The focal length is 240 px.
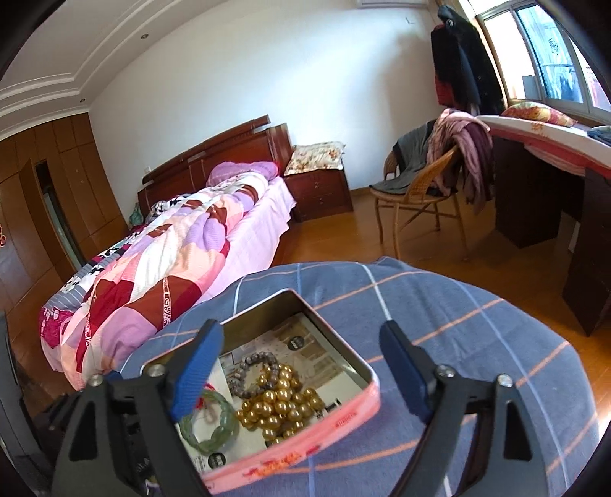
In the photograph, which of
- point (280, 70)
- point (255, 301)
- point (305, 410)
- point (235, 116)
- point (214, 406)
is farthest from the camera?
point (235, 116)

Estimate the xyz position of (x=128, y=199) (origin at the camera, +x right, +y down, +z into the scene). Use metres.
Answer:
(-2.489, -0.898, 2.669)

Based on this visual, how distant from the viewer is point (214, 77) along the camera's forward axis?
1804 millimetres

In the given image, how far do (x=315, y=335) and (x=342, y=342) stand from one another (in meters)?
0.071

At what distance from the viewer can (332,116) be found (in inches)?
76.73

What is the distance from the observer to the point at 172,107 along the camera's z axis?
1992mm

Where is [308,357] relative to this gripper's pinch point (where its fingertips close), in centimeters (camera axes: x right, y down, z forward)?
(0.9, 5.8, 8.7)

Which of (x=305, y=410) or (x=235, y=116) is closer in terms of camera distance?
(x=305, y=410)

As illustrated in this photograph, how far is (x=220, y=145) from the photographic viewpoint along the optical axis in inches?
82.74

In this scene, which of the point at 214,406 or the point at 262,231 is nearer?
the point at 214,406

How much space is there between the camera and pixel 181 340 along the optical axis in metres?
0.274

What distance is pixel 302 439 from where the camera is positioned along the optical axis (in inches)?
4.49

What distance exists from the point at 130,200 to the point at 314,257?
2909 millimetres

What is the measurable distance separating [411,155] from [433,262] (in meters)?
0.626

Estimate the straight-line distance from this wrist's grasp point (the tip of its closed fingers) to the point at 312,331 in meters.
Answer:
0.116

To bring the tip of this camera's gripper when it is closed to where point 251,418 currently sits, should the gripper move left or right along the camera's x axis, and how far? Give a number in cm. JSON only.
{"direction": "left", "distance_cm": 4.1}

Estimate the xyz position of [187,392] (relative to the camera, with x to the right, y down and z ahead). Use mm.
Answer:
(-41, 48, 69)

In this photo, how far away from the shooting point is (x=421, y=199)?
0.919m

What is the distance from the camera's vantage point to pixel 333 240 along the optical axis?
5.642 feet

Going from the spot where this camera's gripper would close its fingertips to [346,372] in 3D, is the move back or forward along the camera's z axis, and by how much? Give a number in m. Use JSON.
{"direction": "forward", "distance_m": 0.058}

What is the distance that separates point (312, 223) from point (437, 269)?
4.056ft

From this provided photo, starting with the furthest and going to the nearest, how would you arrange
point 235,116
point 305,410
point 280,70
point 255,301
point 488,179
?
point 235,116, point 280,70, point 488,179, point 255,301, point 305,410

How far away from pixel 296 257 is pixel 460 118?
4.420ft

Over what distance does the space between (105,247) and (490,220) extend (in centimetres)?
427.3

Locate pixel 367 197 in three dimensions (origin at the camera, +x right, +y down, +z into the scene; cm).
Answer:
(69.5, -63.5, 223.2)

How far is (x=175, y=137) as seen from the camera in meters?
2.186

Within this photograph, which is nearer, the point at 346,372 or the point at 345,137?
the point at 346,372
